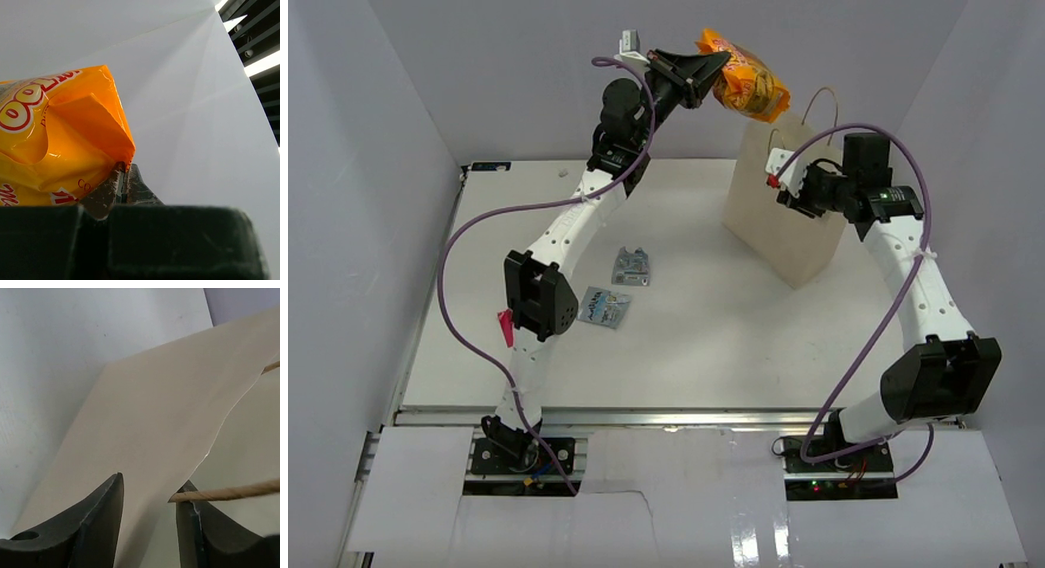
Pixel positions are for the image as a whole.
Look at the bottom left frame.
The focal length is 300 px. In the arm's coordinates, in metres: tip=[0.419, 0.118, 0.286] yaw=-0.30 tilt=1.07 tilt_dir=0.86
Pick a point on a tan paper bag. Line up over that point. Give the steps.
Tan paper bag: at (146, 413)
Spot straight below the gripper: (27, 468)
Gap right in the picture ≈ 0.057 m
Gap up in the picture ≈ 0.051 m
Picture right, in the arm's axes = (cos(yaw), sin(yaw)) = (cos(-0.30), sin(-0.30)) = (0.955, -0.296)
Picture up, in the arm's axes = (-sin(yaw), cos(yaw)) = (0.296, 0.955)
Move = gap right · picture right + gap up · picture up = 0.057 · (0.955, -0.296) + 0.051 · (0.296, 0.955) = (0.070, 0.032) m
Goal = tip + move = (0.419, 0.118) + (0.070, 0.032) = (0.489, 0.150) m
Distance to move = √(0.070² + 0.032²) = 0.077 m
Already lined up (within 0.02 m)? 0.077 ≥ 0.02, so no
